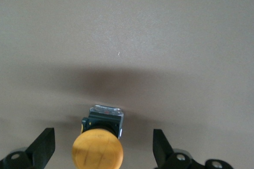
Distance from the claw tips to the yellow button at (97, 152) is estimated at 0.042 metres.
